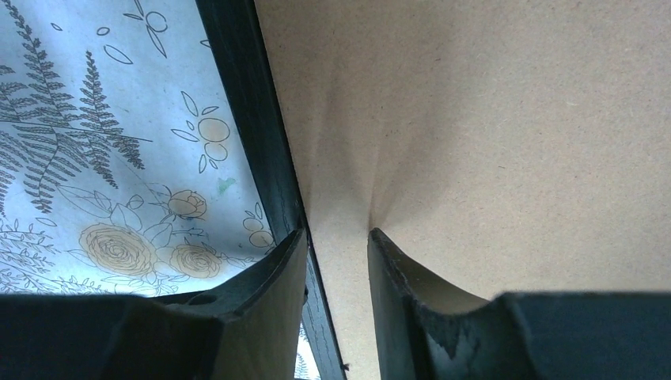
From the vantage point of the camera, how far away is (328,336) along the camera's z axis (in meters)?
0.20

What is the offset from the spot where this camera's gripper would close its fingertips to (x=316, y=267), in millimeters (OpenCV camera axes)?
(-10, 18, 17)

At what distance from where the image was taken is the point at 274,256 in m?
0.11

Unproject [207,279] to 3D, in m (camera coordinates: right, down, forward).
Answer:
(-0.074, 0.049, 0.193)

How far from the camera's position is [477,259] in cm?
16.0

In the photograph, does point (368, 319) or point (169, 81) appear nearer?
point (169, 81)

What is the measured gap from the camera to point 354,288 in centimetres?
17.6

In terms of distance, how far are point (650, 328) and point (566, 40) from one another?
0.338 ft

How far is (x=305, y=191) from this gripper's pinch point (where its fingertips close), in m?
0.02

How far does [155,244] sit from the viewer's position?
178 millimetres

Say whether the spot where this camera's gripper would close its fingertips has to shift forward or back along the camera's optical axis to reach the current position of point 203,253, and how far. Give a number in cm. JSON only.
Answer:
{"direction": "forward", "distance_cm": 3.2}

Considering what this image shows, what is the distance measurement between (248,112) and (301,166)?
2.9cm

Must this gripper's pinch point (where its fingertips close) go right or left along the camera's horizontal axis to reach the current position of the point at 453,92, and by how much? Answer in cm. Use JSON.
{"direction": "right", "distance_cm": 3.9}

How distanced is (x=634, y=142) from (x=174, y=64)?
0.17 meters

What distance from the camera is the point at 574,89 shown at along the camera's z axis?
0.369 ft

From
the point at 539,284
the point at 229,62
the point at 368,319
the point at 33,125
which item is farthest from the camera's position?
the point at 368,319

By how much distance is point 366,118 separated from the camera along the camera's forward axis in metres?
0.12

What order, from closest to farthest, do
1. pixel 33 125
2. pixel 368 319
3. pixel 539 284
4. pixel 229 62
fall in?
pixel 229 62, pixel 33 125, pixel 539 284, pixel 368 319

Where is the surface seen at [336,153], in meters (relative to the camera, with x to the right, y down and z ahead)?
(-0.001, -0.015, 0.130)

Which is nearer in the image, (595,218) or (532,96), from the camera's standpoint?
(532,96)

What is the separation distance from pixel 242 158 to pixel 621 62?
13.9 cm

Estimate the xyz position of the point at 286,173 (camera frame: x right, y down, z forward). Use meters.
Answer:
(-0.021, -0.008, 0.134)

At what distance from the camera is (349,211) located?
14.6 cm

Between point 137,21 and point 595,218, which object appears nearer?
point 137,21

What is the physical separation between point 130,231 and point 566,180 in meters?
0.20

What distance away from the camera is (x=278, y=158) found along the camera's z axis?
0.427ft
